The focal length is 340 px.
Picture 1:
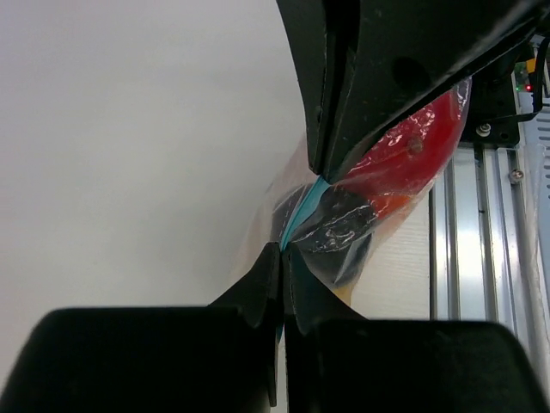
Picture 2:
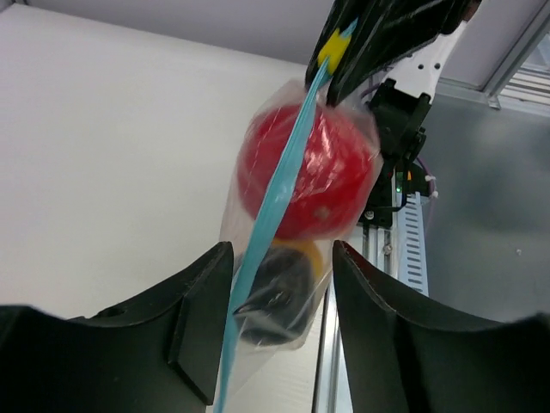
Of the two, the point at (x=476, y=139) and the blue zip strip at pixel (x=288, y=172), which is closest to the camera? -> The blue zip strip at pixel (x=288, y=172)
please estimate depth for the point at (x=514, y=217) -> 20.4 inches
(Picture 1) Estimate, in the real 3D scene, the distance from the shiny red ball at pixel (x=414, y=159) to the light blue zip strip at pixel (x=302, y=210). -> 2.3 inches
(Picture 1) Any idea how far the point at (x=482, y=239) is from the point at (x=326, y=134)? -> 10.2 inches
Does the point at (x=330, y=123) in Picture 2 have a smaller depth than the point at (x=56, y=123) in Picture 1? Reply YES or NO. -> YES
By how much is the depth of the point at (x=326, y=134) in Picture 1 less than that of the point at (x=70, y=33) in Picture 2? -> 21.5 inches
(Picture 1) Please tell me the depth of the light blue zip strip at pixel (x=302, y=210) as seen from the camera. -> 5.7 inches
